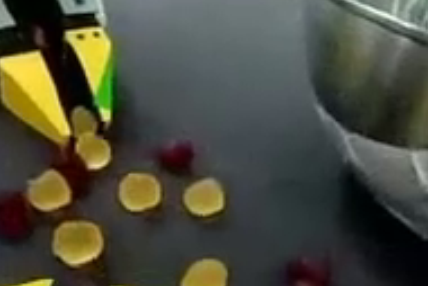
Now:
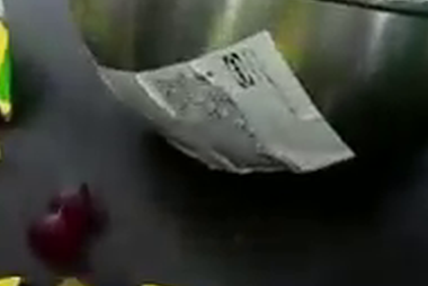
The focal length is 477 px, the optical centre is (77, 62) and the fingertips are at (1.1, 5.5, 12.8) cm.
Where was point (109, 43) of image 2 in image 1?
[355, 107]
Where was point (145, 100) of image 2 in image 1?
[402, 171]
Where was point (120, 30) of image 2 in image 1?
[371, 96]
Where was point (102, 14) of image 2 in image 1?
[354, 76]
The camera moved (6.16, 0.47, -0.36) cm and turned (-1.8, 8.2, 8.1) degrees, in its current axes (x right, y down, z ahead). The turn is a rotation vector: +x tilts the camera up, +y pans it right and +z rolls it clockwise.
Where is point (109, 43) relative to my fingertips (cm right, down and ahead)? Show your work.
Match in image 1: (355, 107)
Lens distortion: too large to triangulate
Depth ≈ 14.9 cm
Right of the camera = (x - centre x) × depth / focal length = (109 - 77) × 14.9 / 477 = 1.0 cm
Down from the camera = (y - centre y) × depth / focal length = (43 - 62) × 14.9 / 477 = -0.6 cm
Offset = (right, down, depth) - fingertips = (1.0, -0.6, 14.9) - (1.1, 5.5, 12.8) = (-0.1, -6.1, 2.1) cm
Between the fingers? no
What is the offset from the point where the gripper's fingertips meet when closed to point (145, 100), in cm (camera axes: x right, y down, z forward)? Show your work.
Match in image 1: (402, 171)
Lens distortion: too large to triangulate
Depth ≈ 14.7 cm
Right of the camera = (x - centre x) × depth / focal length = (145 - 77) × 14.7 / 477 = 2.1 cm
Down from the camera = (y - centre y) × depth / focal length = (100 - 62) × 14.7 / 477 = 1.2 cm
Offset = (right, down, depth) - fingertips = (2.1, 1.2, 14.7) - (1.1, 5.5, 12.8) = (1.0, -4.3, 1.9) cm
Between the fingers? no
